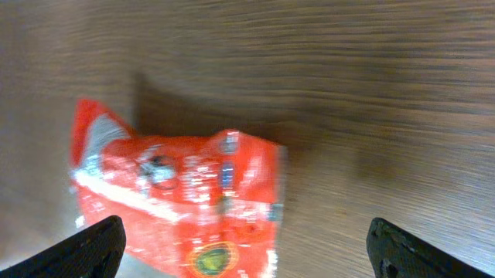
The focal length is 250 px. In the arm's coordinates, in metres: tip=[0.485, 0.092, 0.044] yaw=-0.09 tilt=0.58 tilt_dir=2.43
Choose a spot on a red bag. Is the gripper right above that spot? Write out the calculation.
Red bag: pixel (191, 188)
Spot straight below the gripper: (277, 202)
Error right in the image ≈ -0.041 m
Error up in the image ≈ 0.005 m
Image right, in the arm's axes = (cos(yaw), sin(yaw)) = (cos(-0.09), sin(-0.09)) = (0.996, -0.090)
Image up, in the arm's axes = (-sin(yaw), cos(yaw)) = (0.090, 0.996)
Move = error right × image right + error up × image up = -0.041 × (0.996, -0.090) + 0.005 × (0.090, 0.996) = (-0.040, 0.009) m
Target = tip + move = (0.485, 0.092) + (-0.040, 0.009) = (0.445, 0.101) m
Distance to move = √((-0.040)² + 0.009²) = 0.041 m
Lined up (within 0.02 m)? 0.041 ≥ 0.02, so no
